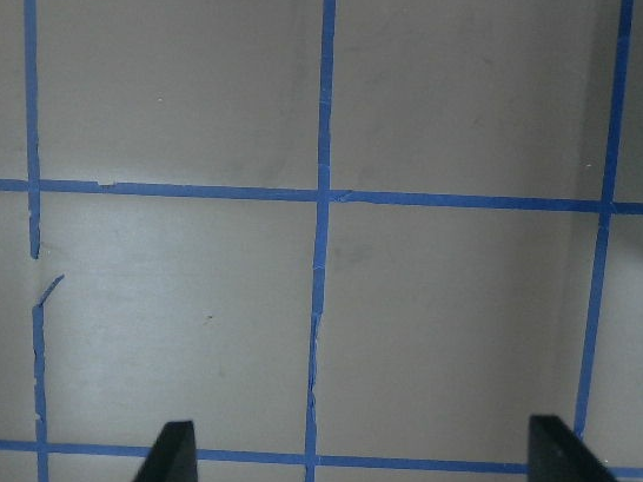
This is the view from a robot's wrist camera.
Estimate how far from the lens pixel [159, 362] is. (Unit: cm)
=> Estimated at 49.1 cm.
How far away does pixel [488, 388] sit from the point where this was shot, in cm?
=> 49.0 cm, roughly.
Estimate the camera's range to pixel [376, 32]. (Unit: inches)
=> Depth: 17.3 in.
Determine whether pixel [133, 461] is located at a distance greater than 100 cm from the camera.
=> nope
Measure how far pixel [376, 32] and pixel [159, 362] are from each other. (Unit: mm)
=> Estimated: 341 mm.
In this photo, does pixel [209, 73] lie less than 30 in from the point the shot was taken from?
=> yep
